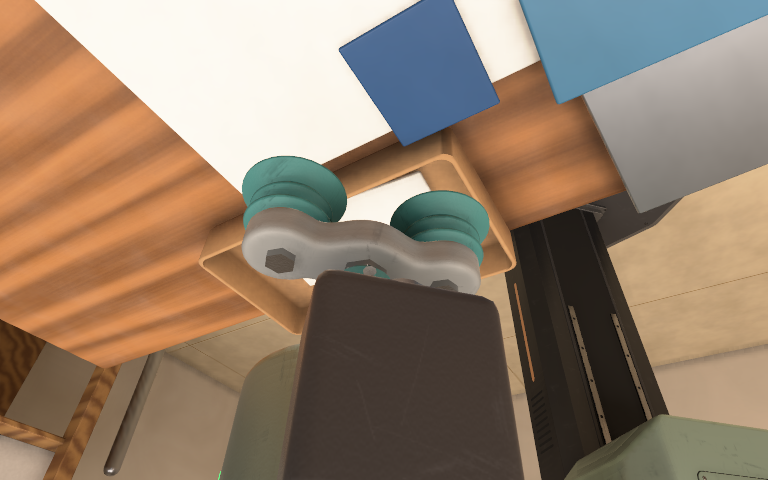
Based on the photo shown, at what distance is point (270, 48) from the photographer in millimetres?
281

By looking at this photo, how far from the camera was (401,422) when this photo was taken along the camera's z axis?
63 millimetres

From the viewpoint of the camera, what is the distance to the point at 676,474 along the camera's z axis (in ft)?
1.631

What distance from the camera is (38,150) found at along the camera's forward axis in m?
0.374

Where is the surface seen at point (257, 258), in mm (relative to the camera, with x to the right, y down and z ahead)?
(-36, 5, 134)

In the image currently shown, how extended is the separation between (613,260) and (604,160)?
1.428 meters

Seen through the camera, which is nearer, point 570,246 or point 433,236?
point 433,236

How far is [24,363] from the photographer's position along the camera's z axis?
1.550 meters

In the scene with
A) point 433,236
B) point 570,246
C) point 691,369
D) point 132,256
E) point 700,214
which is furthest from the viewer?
point 691,369

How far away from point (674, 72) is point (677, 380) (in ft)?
7.409

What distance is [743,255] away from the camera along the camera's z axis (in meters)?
1.604

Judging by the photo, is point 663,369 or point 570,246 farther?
point 663,369

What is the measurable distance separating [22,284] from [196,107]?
1.163ft

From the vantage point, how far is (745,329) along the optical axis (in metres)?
1.936

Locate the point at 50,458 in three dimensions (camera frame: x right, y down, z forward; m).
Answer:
(-0.806, 0.528, 1.151)

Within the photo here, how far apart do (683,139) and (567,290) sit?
638mm

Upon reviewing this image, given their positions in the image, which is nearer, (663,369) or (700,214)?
(700,214)

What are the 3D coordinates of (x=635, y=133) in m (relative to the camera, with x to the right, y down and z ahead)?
(0.165, -0.070, 0.313)

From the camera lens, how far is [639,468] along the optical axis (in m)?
0.514

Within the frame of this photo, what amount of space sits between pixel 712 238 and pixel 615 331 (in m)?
0.946

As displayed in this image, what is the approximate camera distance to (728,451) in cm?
53.1

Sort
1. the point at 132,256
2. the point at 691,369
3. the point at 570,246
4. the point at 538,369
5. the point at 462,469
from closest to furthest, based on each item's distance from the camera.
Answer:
1. the point at 462,469
2. the point at 132,256
3. the point at 538,369
4. the point at 570,246
5. the point at 691,369

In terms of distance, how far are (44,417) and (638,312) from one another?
2.244 metres
